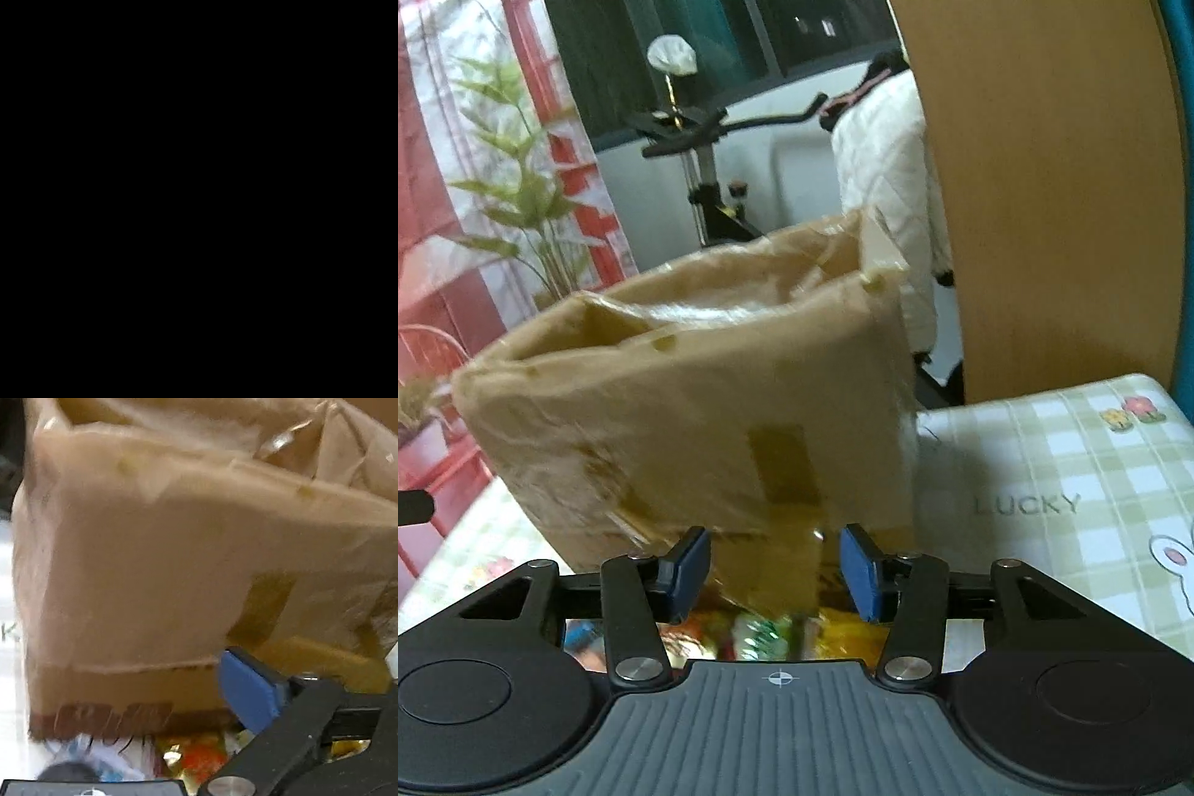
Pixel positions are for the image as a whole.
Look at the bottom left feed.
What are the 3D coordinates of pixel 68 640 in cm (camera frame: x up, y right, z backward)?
(-2.4, -7.0, -24.7)

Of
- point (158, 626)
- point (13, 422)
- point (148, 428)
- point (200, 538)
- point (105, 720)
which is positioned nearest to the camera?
point (200, 538)

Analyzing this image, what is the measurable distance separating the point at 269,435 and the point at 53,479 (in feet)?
0.945

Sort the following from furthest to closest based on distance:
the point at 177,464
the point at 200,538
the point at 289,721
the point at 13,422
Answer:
the point at 13,422
the point at 200,538
the point at 177,464
the point at 289,721

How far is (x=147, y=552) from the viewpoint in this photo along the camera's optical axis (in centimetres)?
21.8

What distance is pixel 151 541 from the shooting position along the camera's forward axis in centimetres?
21.5

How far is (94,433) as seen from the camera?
0.181 m

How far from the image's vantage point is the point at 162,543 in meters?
0.217

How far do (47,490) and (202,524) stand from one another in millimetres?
72

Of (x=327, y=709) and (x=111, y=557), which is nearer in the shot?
(x=327, y=709)

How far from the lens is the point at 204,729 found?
0.362 m

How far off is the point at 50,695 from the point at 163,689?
0.240 feet

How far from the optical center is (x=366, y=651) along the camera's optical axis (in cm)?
33.2

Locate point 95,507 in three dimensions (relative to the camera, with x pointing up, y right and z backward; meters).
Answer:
(0.038, -0.044, -0.194)

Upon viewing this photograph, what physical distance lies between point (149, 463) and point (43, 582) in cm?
8.0

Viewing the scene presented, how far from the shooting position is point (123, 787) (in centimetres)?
6.4

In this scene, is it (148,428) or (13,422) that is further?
(13,422)

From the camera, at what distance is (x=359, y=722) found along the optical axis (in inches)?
3.64

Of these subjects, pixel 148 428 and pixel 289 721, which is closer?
pixel 289 721

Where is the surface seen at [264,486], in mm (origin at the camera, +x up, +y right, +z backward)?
(50, 31, -211)

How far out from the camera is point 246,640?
0.287 metres

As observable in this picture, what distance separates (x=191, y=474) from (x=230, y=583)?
0.232 ft

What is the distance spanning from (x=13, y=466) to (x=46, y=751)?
44.20 inches
